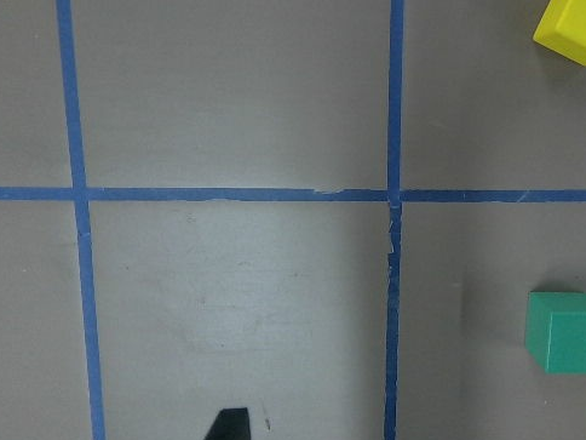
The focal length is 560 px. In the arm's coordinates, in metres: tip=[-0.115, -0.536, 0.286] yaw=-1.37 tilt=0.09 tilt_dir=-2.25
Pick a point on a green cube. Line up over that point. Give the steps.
Green cube: at (568, 333)
Going straight down, the gripper lands at: (367, 223)
Offset right in the picture ≈ 0.148 m
Offset up in the picture ≈ -0.077 m
Picture right, in the arm's axes = (cos(yaw), sin(yaw)) = (cos(-1.37), sin(-1.37)) = (0.199, -0.980)
Picture up, in the arm's axes = (-sin(yaw), cos(yaw)) = (0.980, 0.199)
Move = offset right × picture right + offset up × picture up = 0.148 × (0.199, -0.980) + (-0.077) × (0.980, 0.199) = (-0.046, -0.160) m
Target = tip + move = (-0.115, -0.536) + (-0.046, -0.160) = (-0.161, -0.696) m
Length of the move = √((-0.046)² + (-0.160)²) = 0.166 m
Lined up before the move (within 0.02 m)? 0.166 ≥ 0.02, so no
